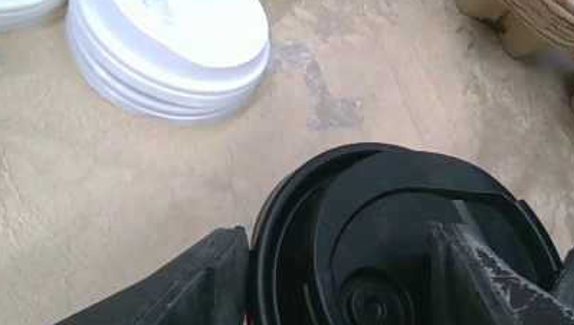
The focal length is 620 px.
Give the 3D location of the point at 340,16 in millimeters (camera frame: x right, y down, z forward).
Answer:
(31, -85, 355)

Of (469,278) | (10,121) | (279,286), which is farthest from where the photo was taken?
(10,121)

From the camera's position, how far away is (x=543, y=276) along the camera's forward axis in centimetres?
15.6

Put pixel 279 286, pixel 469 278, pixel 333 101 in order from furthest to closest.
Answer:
1. pixel 333 101
2. pixel 279 286
3. pixel 469 278

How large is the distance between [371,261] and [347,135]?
182 mm

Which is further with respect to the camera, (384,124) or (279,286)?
(384,124)

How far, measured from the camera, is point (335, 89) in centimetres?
32.9

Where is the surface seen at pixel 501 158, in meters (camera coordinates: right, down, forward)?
(0.130, -0.002, 0.360)

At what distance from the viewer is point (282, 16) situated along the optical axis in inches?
13.23

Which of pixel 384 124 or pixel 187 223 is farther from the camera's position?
pixel 384 124

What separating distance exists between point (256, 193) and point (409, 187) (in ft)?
0.44

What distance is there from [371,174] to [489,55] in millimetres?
284

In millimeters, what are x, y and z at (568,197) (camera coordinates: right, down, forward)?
(177, 22, 370)

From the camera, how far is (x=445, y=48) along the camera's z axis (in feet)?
1.26

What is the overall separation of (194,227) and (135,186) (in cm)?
2.9

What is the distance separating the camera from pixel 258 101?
11.97 inches

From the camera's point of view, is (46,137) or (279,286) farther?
(46,137)

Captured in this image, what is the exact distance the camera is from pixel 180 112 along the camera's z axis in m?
0.27

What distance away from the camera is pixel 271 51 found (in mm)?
322

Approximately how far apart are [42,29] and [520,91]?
286 millimetres

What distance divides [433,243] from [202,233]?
0.461 feet

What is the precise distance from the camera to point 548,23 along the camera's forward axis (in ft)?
1.16

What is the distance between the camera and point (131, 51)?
0.844 ft
